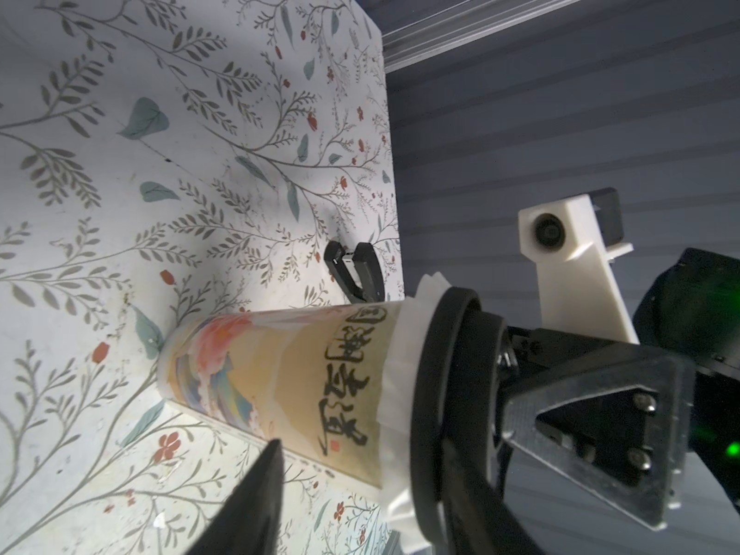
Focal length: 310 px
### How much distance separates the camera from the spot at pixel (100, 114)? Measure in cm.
Depth: 15.7 cm.

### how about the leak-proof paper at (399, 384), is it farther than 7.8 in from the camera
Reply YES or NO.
NO

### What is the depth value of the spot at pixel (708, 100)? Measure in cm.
It's about 38.8 cm away.

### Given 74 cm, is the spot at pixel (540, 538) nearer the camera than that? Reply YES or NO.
YES

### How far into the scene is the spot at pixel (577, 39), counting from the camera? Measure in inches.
Its depth is about 16.9 in.

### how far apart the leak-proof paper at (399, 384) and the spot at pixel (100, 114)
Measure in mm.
It's about 196 mm.

